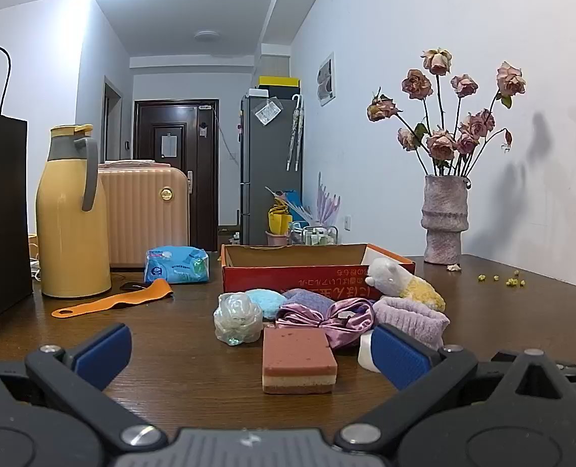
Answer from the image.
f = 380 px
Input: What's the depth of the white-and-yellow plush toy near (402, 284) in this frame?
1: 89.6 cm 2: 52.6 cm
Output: 2
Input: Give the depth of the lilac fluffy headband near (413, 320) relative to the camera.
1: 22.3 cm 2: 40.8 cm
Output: 2
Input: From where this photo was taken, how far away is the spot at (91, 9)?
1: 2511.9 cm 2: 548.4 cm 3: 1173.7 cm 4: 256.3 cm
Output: 4
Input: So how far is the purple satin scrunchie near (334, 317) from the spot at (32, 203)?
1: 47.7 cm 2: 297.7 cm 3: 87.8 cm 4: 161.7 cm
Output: 2
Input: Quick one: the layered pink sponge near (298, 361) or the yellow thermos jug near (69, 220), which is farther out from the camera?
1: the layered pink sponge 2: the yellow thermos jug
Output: 2
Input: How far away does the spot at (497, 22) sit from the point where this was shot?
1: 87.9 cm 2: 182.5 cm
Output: 1
